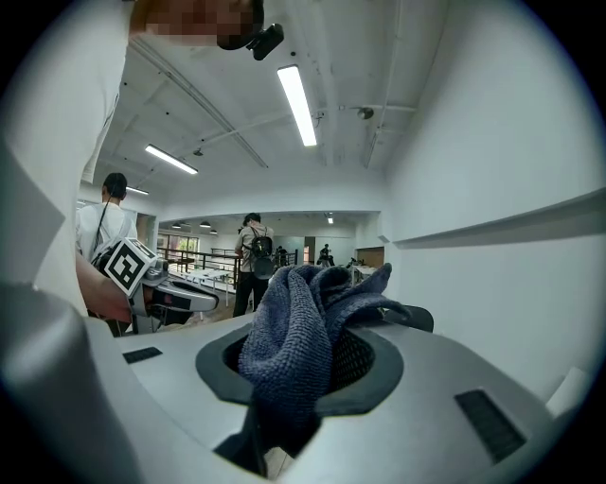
Where along the depth axis is the point at 375,145, counting from the camera? Answer in m. Digits only.
Answer:
2.20
What's the range from the camera to the point at 388,191? Answer in m. Digits only.
Answer:
2.79
Checking: how far is the point at 335,188 from my camera right now? Answer in m. Digits only.
Answer:
3.14
how far is the point at 428,224 from the point at 197,151 in real life
Answer in m. Digits only.
Answer:
3.72
Find the depth of the point at 426,167. Answer in m. Digits only.
Answer:
1.35
dist the point at 335,188 to the point at 348,157? Answer in m. Digits only.
Answer:
0.83
distance camera the point at 197,151
Answer in m. Digits only.
Answer:
1.96
